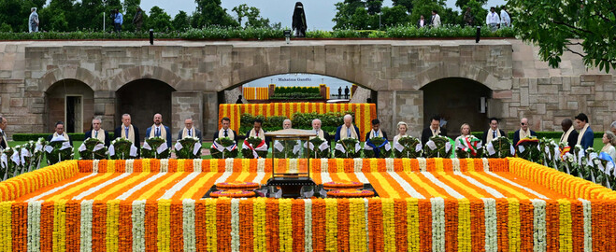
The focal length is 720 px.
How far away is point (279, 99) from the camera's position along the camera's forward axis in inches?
1445

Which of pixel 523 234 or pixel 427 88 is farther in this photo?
pixel 427 88

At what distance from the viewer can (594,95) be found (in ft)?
83.3

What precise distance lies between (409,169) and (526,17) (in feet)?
16.4

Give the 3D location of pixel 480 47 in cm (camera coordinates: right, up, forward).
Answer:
(604, 276, 2528)

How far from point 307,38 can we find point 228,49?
124 inches

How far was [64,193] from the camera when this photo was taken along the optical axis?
30.0 feet

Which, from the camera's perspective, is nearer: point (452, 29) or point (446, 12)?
point (452, 29)

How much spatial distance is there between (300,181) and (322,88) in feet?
104

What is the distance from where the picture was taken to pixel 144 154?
12849 millimetres

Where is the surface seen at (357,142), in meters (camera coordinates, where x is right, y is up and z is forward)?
(0.91, -0.30, 13.24)

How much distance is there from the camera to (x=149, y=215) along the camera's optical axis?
757 cm

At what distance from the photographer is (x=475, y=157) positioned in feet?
42.5

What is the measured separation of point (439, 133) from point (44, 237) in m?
8.91

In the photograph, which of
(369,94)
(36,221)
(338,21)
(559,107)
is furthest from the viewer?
(338,21)

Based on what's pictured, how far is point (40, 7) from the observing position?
47008 mm

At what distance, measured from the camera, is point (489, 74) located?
25308mm

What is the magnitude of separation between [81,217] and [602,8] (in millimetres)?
11099

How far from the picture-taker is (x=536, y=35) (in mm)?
15160

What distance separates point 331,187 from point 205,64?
659 inches

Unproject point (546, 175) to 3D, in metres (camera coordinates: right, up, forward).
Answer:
(3.26, -0.68, 9.93)

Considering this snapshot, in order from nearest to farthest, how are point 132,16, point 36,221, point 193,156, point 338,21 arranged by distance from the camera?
point 36,221 < point 193,156 < point 132,16 < point 338,21

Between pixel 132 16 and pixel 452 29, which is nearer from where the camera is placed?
pixel 452 29
